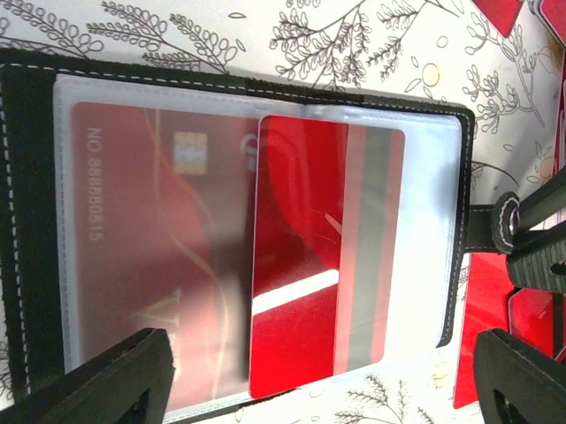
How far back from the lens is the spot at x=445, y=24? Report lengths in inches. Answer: 5.6 in
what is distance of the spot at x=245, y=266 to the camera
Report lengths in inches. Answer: 4.5 in
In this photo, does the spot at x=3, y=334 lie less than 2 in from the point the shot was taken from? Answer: no
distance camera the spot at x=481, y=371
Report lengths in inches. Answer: 3.4 in
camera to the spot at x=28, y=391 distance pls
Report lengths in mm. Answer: 105 mm
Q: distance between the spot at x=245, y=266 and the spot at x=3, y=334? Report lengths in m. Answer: 0.062 m
